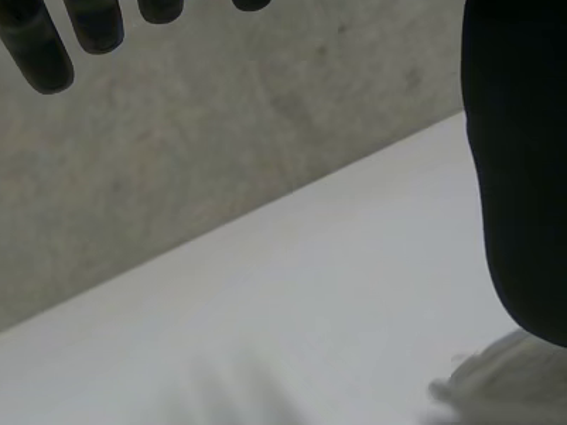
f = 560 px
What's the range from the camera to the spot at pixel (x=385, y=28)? Depth: 29.3 inches.
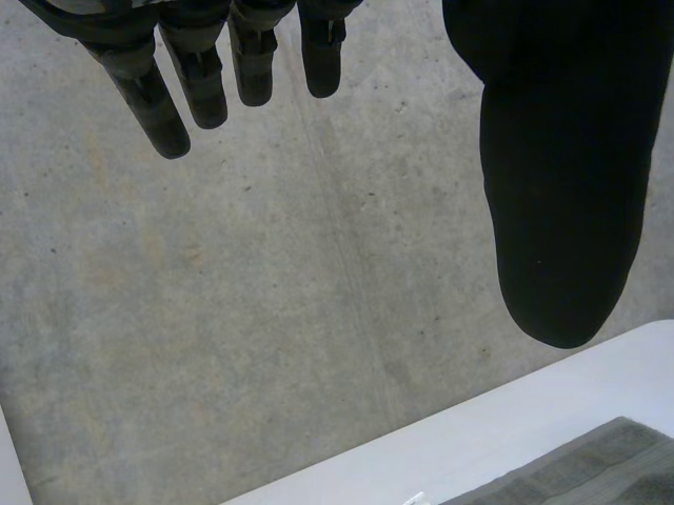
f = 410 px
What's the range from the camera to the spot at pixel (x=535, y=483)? Depth: 20.5 inches.
